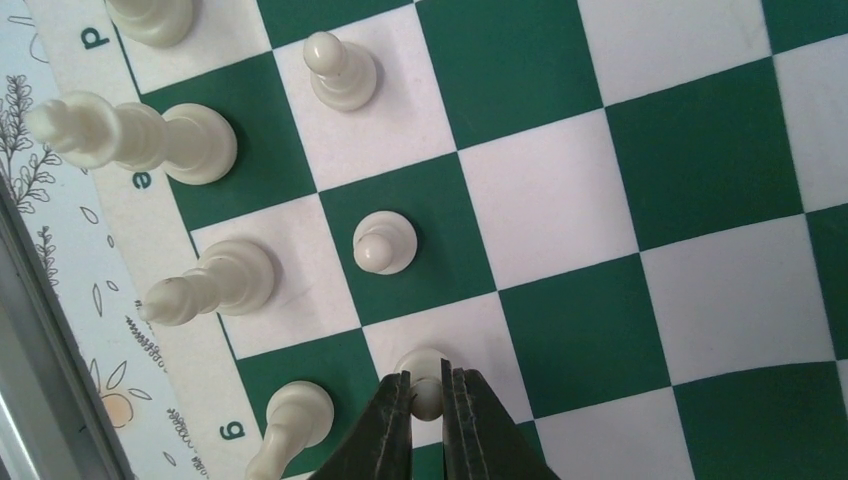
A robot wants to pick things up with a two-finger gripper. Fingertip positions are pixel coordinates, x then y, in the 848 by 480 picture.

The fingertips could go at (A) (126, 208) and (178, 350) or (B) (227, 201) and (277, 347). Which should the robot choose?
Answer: B

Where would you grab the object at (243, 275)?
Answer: [[133, 288], [330, 269]]

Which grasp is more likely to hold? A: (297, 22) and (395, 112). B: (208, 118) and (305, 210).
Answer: A

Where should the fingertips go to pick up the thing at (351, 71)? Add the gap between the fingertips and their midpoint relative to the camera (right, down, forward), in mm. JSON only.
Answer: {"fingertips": [[293, 23], [389, 124]], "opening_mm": 33, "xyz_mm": [-20, -40, 101]}

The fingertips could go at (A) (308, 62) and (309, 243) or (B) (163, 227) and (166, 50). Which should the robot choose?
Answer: B

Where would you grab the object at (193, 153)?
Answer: [[152, 77], [189, 201]]

